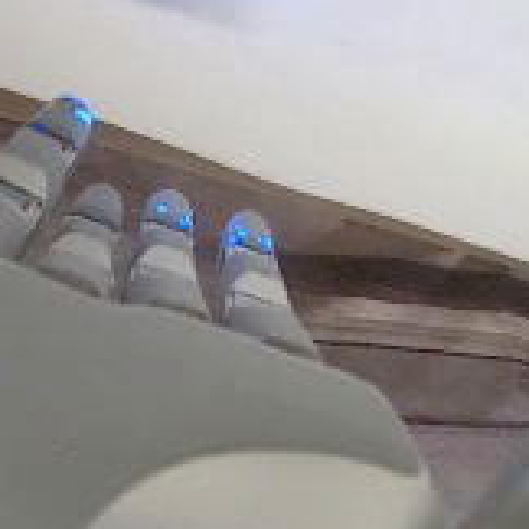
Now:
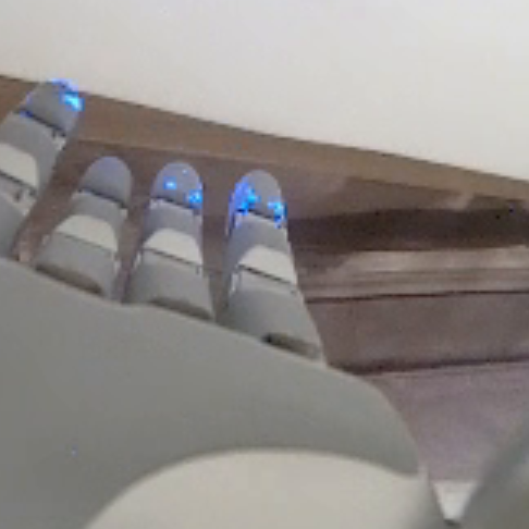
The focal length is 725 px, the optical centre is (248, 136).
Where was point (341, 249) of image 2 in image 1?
[329, 291]
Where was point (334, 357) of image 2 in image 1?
hidden
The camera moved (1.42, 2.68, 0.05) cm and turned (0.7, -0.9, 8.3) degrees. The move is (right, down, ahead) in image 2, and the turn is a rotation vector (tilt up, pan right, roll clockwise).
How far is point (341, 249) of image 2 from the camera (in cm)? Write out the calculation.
In image 1: (329, 291)
Lens distortion: small, but non-square pixels can throw off triangulation
Estimated depth ≈ 57.2 cm
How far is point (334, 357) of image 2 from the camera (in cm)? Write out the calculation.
In image 1: hidden, so can't triangulate
Estimated depth ≈ 52.9 cm
